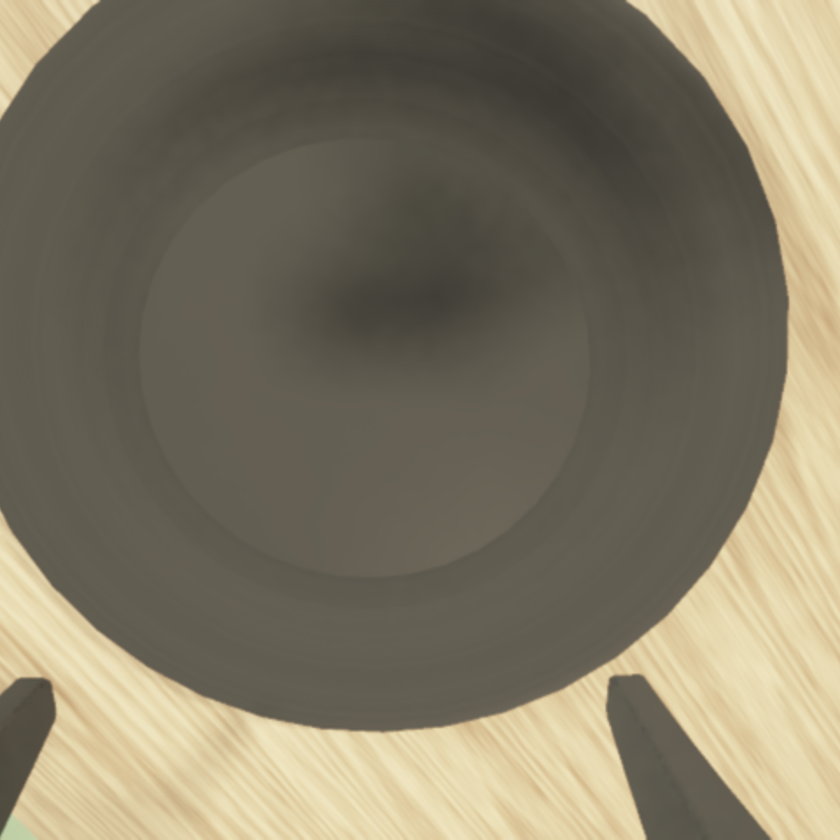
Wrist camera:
[request] Needed: the hand-frame displacement taking the fingertips to the plate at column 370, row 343. Report lengths in inches. Round it.
[reply] 0 in to the right, then 1 in up, then 6 in forward.
[request] Needed: the hand-frame displacement taking the fingertips to the surface at column 772, row 198. Report lengths in inches. Round it.
[reply] 5 in to the right, then 3 in up, then 6 in forward.
[request] Needed: the hand-frame displacement taking the fingertips to the surface at column 287, row 378. Report lengths in inches. Round it.
[reply] 1 in to the left, then 0 in up, then 6 in forward.
[request] Needed: the hand-frame displacement taking the fingertips to the surface at column 534, row 151. Report lengths in inches. Round it.
[reply] 2 in to the right, then 3 in up, then 6 in forward.
